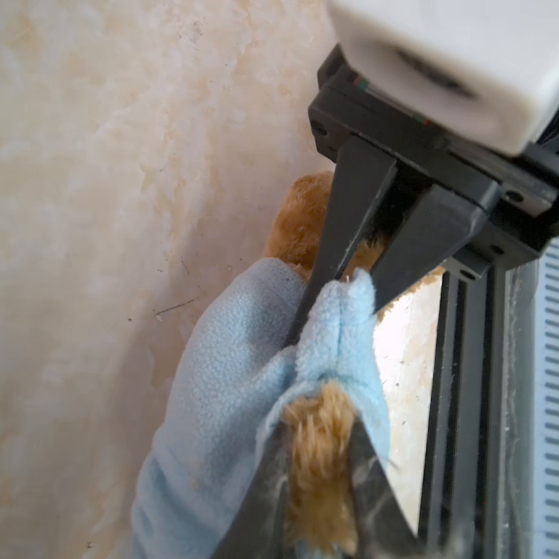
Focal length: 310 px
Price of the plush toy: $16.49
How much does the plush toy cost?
The plush toy costs $16.49.
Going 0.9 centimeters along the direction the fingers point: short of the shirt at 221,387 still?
yep
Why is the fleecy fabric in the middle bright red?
The fleecy fabric is actually light blue, not bright red.
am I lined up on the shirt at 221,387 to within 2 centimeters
nope
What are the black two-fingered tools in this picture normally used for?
Gripping and picking things up
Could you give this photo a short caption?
Two black grippers hold a fuzzy brown toy and its soft blue fabric above a pale, marbled surface.
